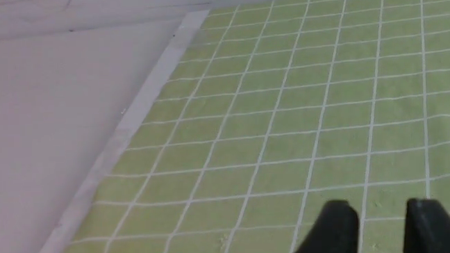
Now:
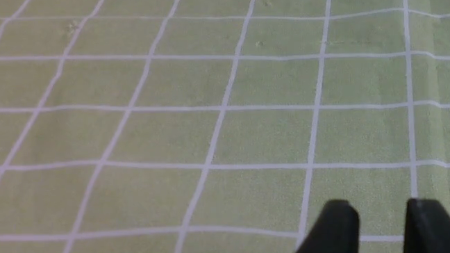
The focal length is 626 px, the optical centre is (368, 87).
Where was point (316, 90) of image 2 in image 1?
out of view
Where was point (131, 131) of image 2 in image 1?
out of view
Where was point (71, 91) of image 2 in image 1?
out of view
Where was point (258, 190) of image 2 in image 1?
out of view
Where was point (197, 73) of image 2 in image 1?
out of view
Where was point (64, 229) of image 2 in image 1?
out of view
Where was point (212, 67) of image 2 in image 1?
out of view
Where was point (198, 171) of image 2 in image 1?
out of view
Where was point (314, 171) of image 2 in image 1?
out of view
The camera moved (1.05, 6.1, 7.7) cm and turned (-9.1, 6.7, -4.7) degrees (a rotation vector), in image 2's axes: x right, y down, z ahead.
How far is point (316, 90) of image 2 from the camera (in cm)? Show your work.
In image 1: out of view, so can't triangulate
Depth ≈ 31.8 cm
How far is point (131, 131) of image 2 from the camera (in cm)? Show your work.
In image 1: out of view, so can't triangulate
Depth ≈ 30.0 cm
